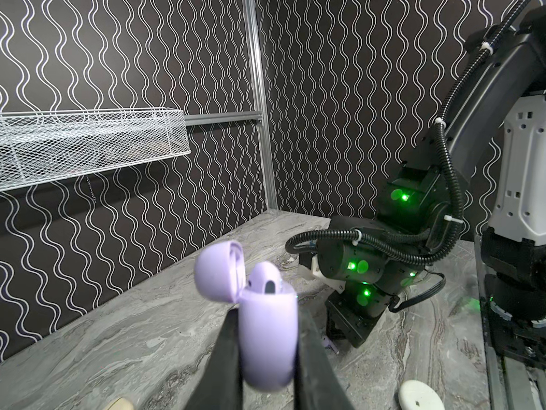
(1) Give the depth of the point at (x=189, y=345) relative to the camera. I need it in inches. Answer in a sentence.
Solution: The distance from the camera to the point at (x=189, y=345) is 17.2 inches.
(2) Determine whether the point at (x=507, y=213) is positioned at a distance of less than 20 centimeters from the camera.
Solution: No.
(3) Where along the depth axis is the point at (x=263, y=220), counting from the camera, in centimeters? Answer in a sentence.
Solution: Along the camera's viewing axis, the point at (x=263, y=220) is 95.2 centimeters out.
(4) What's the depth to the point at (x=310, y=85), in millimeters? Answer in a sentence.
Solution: The point at (x=310, y=85) lies at roughly 816 millimeters from the camera.
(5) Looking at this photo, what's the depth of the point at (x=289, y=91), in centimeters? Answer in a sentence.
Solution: Measured from the camera, the point at (x=289, y=91) is 87.8 centimeters away.
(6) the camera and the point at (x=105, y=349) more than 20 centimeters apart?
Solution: Yes.
